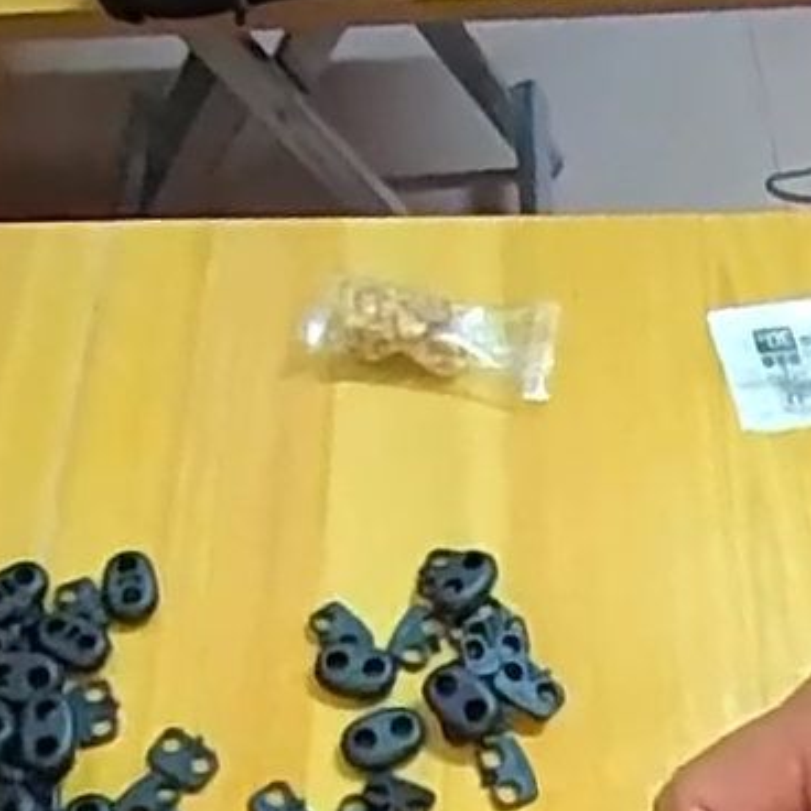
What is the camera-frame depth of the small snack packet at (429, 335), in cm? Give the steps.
Edge pixels: (304, 321), (557, 356)
Real size across the view ≈ 8.1 cm
Size in pixels = √((557 - 304)² + (356 - 321)²) = 255 px
Focal length ≈ 1420 px
Distance = focal length × real size / size in pixels = 1420 × 8.1 / 255 = 45.1 cm
